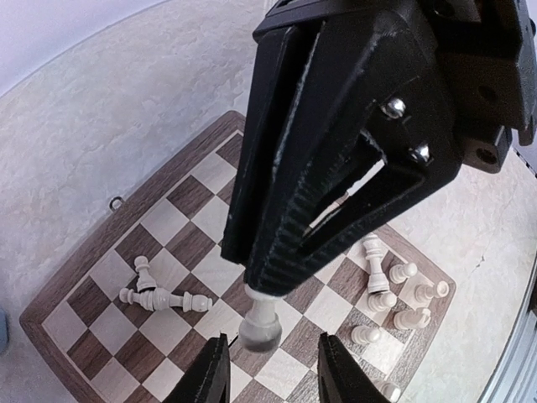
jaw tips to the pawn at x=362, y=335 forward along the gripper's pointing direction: 7.6 centimeters
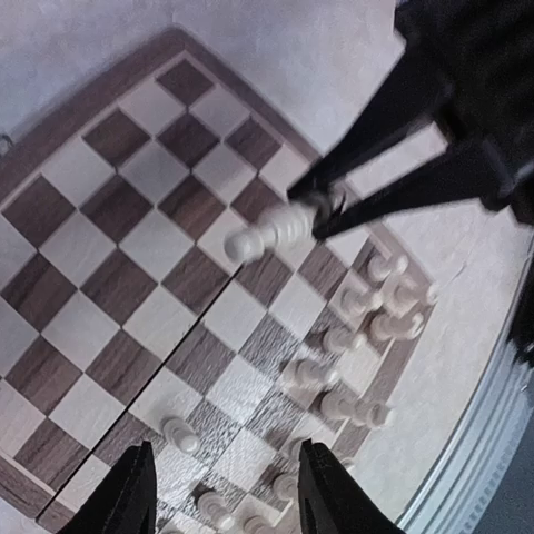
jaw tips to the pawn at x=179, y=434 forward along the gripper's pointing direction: 7.5 centimeters
